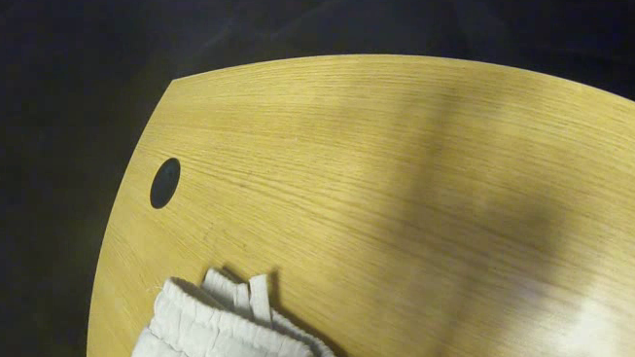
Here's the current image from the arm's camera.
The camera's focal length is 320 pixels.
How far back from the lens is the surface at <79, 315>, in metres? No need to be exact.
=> 0.31 m.
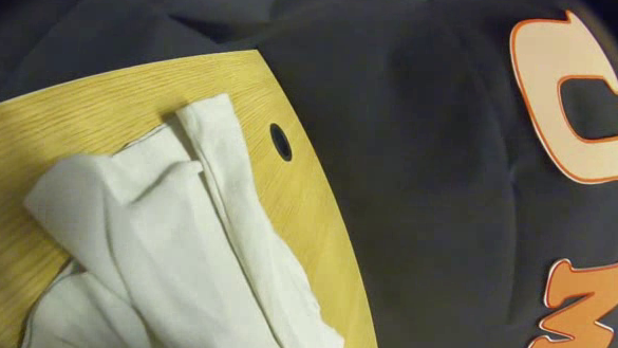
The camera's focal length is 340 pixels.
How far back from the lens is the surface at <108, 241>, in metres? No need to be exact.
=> 0.12 m.
